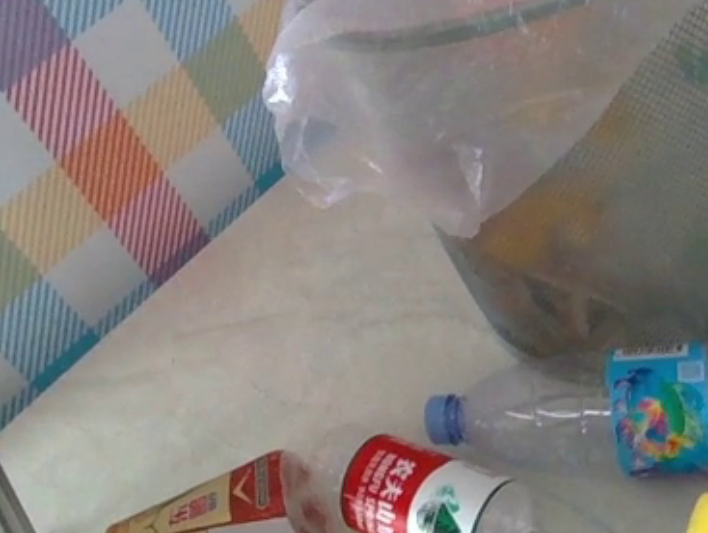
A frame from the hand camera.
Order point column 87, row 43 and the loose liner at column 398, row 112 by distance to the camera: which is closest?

the loose liner at column 398, row 112

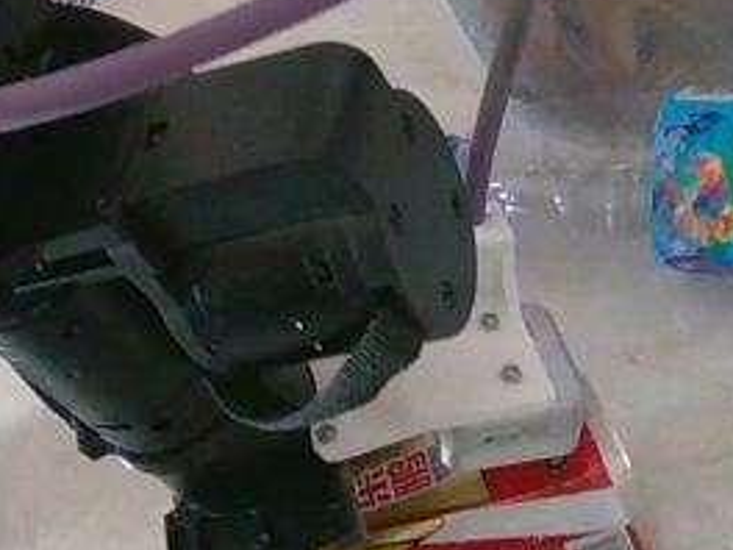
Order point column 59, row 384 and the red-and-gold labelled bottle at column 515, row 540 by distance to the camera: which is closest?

point column 59, row 384

